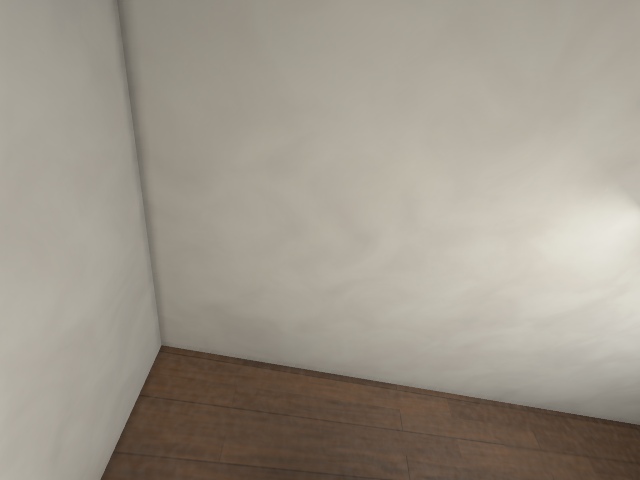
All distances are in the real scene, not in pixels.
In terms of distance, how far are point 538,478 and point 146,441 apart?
2674 millimetres

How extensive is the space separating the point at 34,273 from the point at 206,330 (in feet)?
4.10

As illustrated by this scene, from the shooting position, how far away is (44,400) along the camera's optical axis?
853 mm

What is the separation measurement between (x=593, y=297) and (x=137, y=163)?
7.081 ft

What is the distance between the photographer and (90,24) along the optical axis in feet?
2.21

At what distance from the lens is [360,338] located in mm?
1845

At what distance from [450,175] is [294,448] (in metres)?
1.81

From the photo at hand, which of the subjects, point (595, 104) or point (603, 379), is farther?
point (603, 379)

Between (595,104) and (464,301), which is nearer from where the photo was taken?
(595,104)

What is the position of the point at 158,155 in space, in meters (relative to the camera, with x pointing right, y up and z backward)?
(-0.566, 0.296, -1.028)

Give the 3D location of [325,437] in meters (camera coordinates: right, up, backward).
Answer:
(0.036, -1.283, -1.906)

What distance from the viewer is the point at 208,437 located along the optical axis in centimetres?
172.3

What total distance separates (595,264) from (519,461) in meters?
1.77

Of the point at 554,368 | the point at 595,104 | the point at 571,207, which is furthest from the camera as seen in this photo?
the point at 554,368

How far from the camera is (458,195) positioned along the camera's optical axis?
1.10m

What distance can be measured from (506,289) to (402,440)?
4.355 ft

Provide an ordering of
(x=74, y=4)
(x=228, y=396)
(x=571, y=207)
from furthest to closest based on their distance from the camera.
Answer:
(x=228, y=396)
(x=571, y=207)
(x=74, y=4)

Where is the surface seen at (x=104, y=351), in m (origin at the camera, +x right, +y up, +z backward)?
(-0.853, -0.441, -1.161)

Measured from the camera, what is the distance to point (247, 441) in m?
1.77

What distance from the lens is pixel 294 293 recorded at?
154.8cm

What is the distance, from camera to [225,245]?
1.32m

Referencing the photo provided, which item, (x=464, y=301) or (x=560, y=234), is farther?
(x=464, y=301)

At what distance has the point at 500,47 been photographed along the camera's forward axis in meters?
0.78
